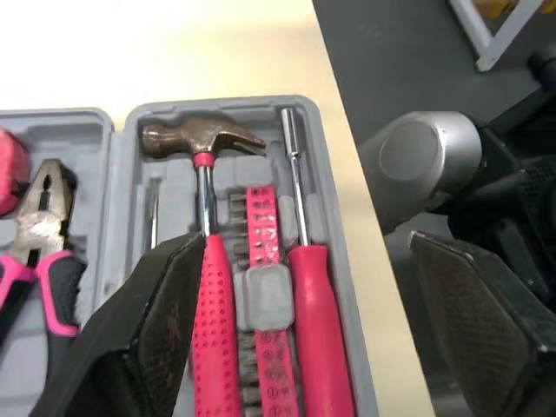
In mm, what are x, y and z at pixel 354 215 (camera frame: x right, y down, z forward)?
(45, 4, 207)

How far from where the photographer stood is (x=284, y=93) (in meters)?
0.243

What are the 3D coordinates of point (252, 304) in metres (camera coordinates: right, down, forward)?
(-0.014, 0.048, 0.169)

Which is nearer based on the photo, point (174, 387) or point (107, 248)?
point (174, 387)

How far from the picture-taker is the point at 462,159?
0.291 meters

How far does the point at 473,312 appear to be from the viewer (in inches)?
2.78

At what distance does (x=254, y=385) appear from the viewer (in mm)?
162

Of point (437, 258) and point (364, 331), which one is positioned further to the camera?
point (364, 331)

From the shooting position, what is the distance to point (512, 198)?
0.240m

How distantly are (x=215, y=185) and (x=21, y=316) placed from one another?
116mm

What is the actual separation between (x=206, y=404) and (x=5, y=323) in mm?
104

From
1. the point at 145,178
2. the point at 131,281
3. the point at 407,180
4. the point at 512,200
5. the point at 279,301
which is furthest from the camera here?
the point at 407,180

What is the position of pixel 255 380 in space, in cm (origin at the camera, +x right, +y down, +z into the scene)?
(-1.1, 8.1, 16.1)

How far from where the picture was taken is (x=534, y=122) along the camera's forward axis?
0.958 feet

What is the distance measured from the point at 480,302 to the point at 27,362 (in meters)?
0.188

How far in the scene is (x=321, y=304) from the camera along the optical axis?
6.66 inches

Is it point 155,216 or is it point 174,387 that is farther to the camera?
point 155,216

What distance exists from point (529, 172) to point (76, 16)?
365mm

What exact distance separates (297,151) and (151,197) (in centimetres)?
8.9

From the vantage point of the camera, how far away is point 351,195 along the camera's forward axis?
21.2 centimetres

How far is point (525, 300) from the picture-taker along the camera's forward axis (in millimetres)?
63

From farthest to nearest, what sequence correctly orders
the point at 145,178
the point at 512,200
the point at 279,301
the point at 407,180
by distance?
the point at 407,180, the point at 512,200, the point at 145,178, the point at 279,301

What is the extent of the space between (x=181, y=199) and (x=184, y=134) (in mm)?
44
